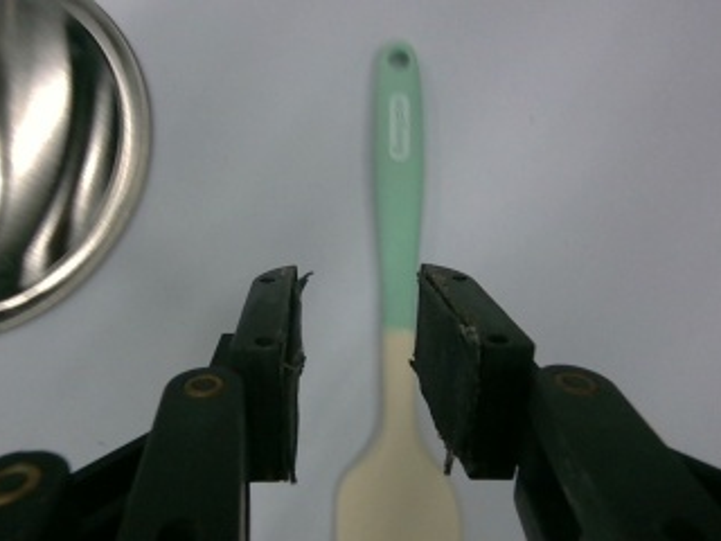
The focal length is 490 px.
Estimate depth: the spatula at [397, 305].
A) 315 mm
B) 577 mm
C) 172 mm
C
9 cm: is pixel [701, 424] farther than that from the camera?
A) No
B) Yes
B
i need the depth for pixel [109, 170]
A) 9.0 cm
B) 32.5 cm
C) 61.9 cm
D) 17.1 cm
D
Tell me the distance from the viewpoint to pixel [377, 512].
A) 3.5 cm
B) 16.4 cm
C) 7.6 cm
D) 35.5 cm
B
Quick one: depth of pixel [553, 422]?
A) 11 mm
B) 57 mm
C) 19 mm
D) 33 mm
B
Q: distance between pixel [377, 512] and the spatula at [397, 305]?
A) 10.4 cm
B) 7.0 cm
B
